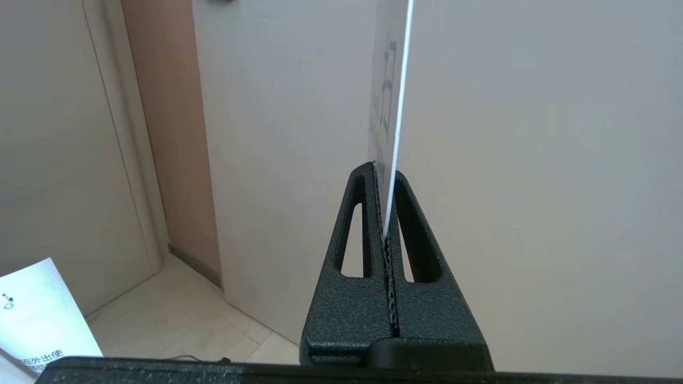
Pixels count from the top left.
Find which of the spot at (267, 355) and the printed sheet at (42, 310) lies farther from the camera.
The spot at (267, 355)
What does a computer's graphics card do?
It processes and renders the images shown on a display.
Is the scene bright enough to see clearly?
Yes, the scene is lit well enough to see the gripper and the room clearly.
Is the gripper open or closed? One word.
Closed
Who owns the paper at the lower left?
I can't tell from the photo who owns that paper.
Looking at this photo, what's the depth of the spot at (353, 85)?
Approximately 0.55 meters
